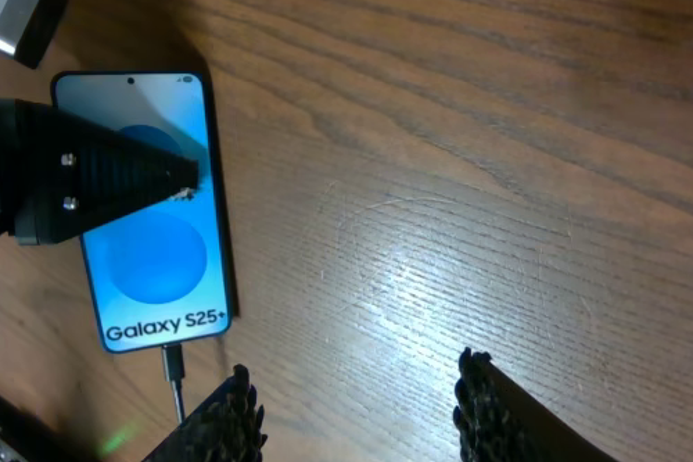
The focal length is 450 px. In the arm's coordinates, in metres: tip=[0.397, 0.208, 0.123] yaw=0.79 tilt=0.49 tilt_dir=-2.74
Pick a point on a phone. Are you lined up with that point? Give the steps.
Phone: at (157, 254)
Where the gripper would land: (469, 253)
Offset right in the image ≈ -0.170 m
Offset up in the image ≈ -0.015 m
Image right, in the arm's axes = (cos(yaw), sin(yaw)) = (cos(0.79), sin(0.79)) = (0.704, 0.710)
Image up, in the arm's axes = (-sin(yaw), cos(yaw)) = (-0.710, 0.704)
Move = offset right * image right + offset up * image up = -0.170 * (0.704, 0.710) + (-0.015) * (-0.710, 0.704) = (-0.109, -0.131) m
Goal = tip + move = (0.397, 0.208) + (-0.109, -0.131) = (0.288, 0.077) m
Distance to move = sqrt((-0.109)^2 + (-0.131)^2) = 0.170 m
Lined up (within 0.02 m)? 0.170 >= 0.02, so no
